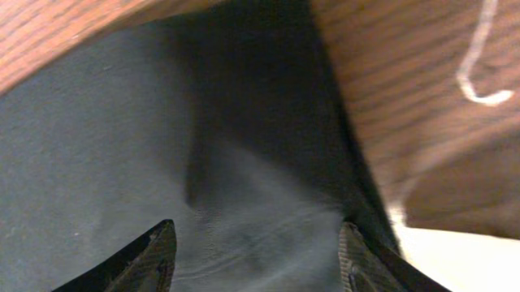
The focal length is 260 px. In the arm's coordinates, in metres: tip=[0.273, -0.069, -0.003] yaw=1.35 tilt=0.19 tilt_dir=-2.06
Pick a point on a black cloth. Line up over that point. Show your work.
Black cloth: pixel (243, 162)
Going straight down, the gripper lands at: (262, 222)
Offset right in the image ~ -0.008 m
Offset up in the image ~ 0.026 m
Image right, in the arm's axes = (cos(yaw), sin(yaw)) = (cos(1.35), sin(1.35)) = (0.219, 0.976)
Image up, in the arm's axes = (-sin(yaw), cos(yaw)) = (-0.976, 0.219)
Move = offset right * image right + offset up * image up = -0.008 * (0.219, 0.976) + 0.026 * (-0.976, 0.219) = (-0.027, -0.002) m
Target = tip + move = (0.273, -0.069) + (-0.027, -0.002) = (0.246, -0.071) m
Distance to move = sqrt((-0.027)**2 + (-0.002)**2) = 0.027 m
Lined up before the move (within 0.02 m)? 0.027 >= 0.02, so no
